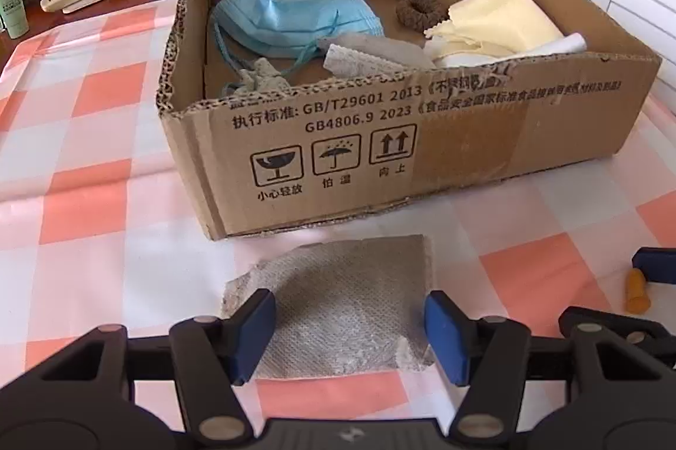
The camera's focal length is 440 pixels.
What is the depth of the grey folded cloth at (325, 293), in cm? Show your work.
Physical size ≈ 4.9 cm
Opposite edges: (321, 242), (334, 377)
Size in pixels = sqrt((334 - 321)^2 + (377 - 242)^2) = 136 px
Depth = focal length * physical size / size in pixels = 440 * 4.9 / 136 = 15.9 cm
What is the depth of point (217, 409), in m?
0.07
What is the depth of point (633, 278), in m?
0.18
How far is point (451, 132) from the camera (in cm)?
18.8
